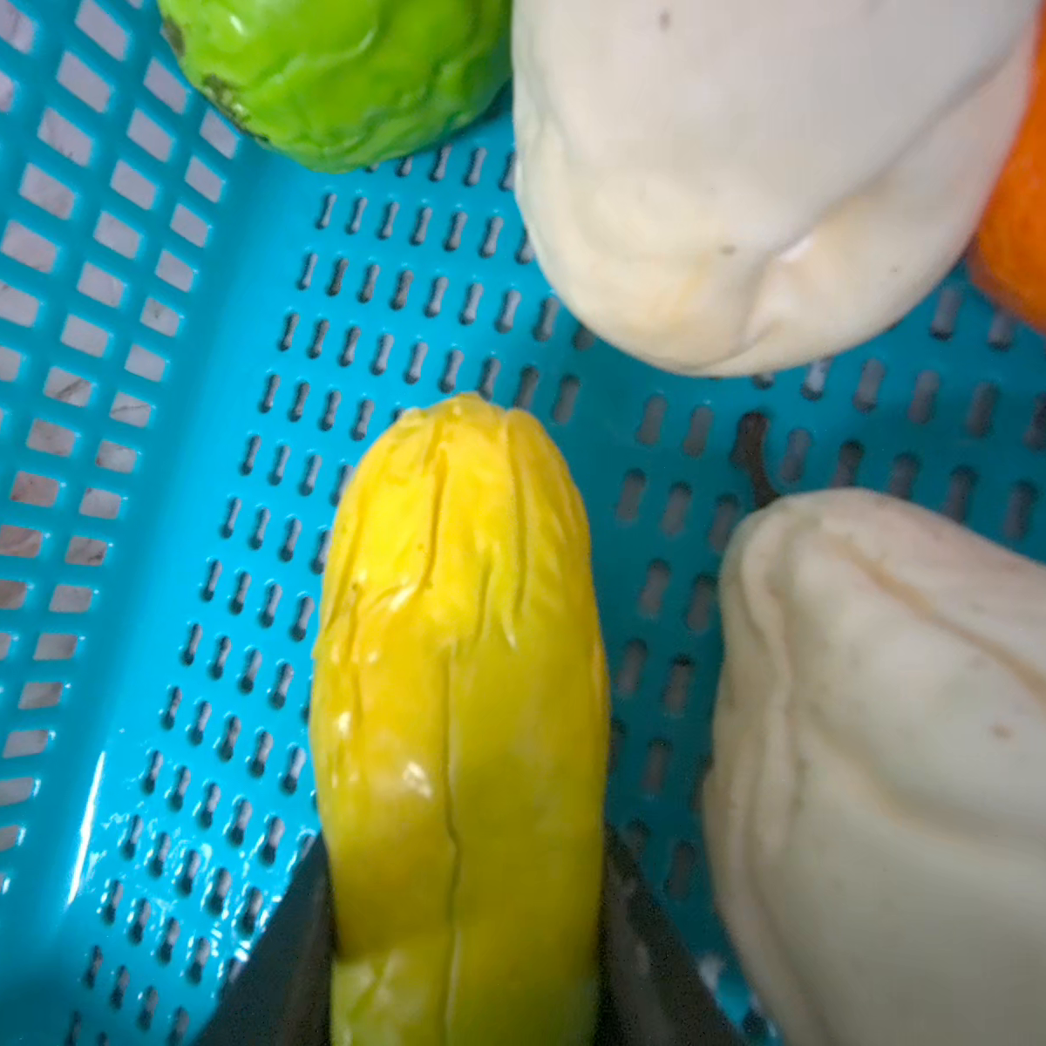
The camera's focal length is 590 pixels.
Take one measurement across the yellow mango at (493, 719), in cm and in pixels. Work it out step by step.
Actual size: about 3.9 cm
Opposite edges: (310, 719), (608, 719)
Size in the image = 608 - 310 = 298 px
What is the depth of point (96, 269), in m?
0.13
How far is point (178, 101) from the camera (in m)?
0.13
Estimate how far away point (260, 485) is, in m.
0.14
